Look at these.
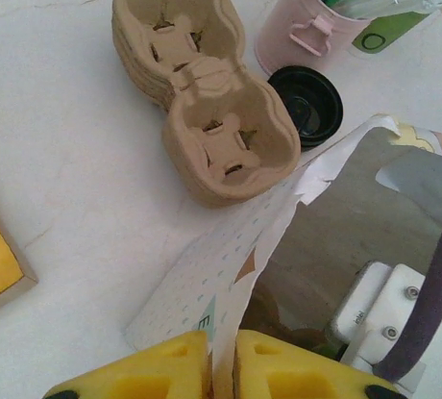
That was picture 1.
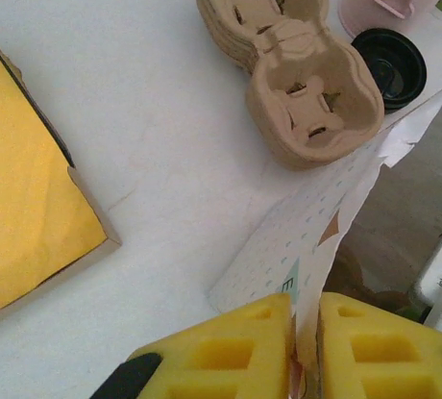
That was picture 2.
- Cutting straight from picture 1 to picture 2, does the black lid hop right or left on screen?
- Right
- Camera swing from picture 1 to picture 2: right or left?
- Left
